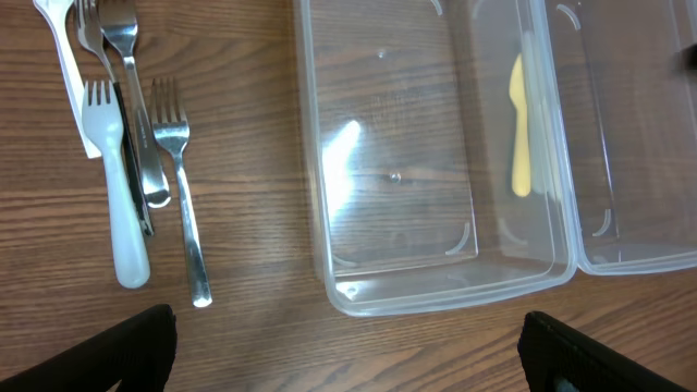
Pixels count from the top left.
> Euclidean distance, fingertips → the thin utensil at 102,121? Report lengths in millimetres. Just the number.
259
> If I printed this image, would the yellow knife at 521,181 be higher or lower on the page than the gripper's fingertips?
higher
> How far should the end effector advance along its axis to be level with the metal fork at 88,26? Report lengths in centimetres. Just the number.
22.6
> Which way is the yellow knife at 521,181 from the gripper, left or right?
right
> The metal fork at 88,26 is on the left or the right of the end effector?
left
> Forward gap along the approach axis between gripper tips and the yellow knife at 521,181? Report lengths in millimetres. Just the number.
265
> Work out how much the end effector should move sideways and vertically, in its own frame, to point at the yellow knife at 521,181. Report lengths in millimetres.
178 right, 74 down
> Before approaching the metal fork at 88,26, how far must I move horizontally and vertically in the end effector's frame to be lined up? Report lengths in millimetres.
199 left, 72 up
